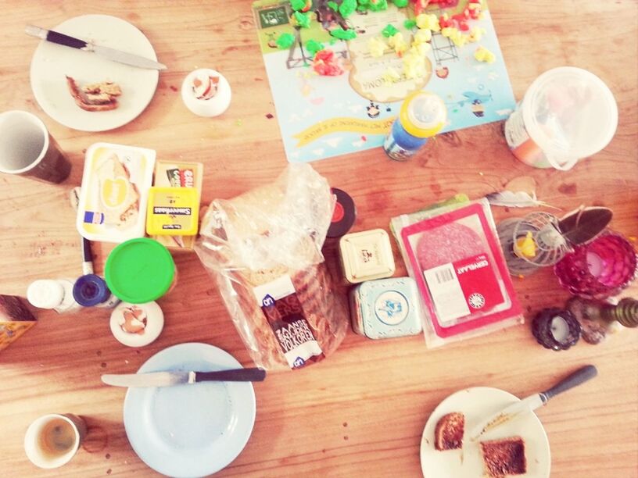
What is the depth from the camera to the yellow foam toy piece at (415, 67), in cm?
86.9
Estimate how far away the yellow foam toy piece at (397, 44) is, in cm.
87.1
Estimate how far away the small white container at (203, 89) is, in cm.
81.3
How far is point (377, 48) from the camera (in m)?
0.866
